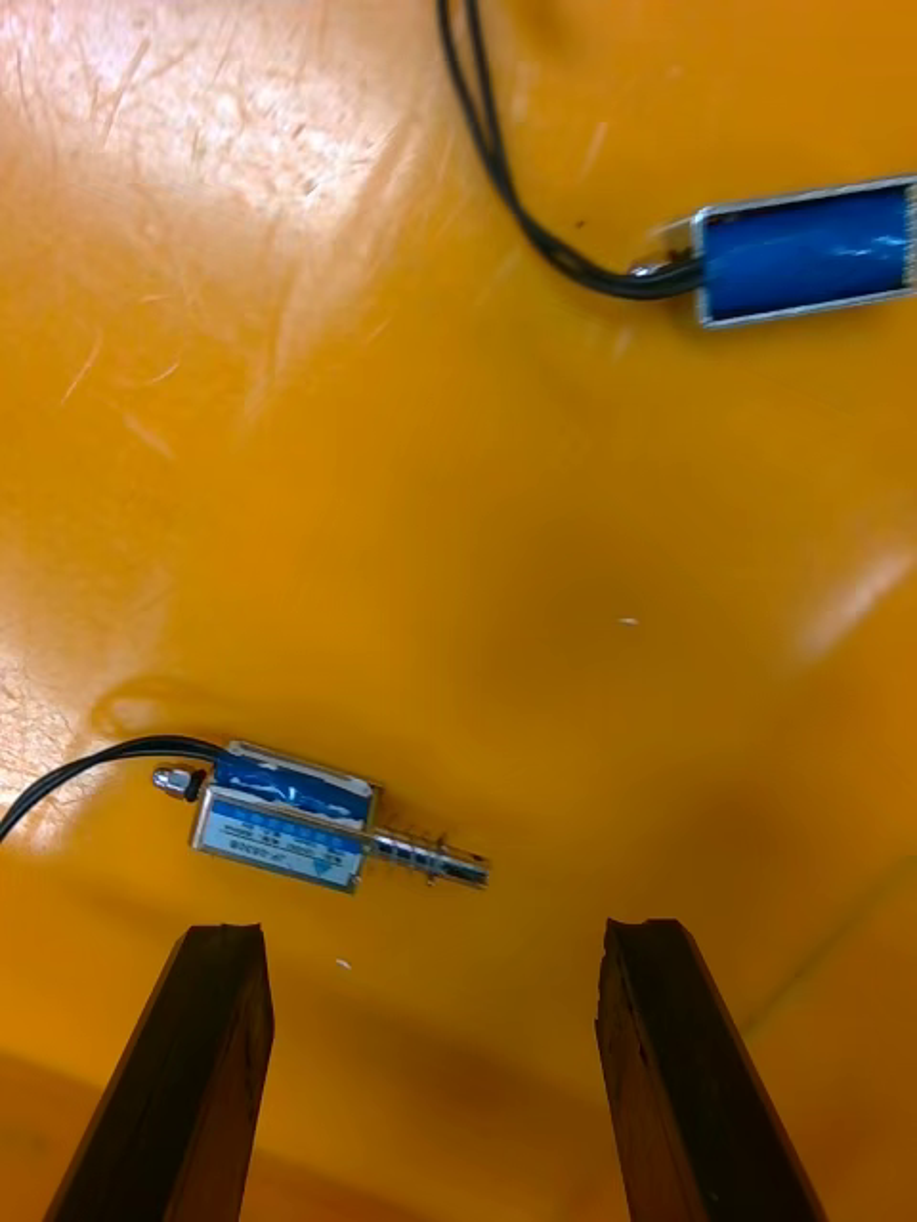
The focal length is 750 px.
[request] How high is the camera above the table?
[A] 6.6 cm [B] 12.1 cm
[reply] B
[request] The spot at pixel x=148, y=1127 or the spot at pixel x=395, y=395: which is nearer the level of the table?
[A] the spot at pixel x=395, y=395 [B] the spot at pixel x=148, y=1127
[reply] A
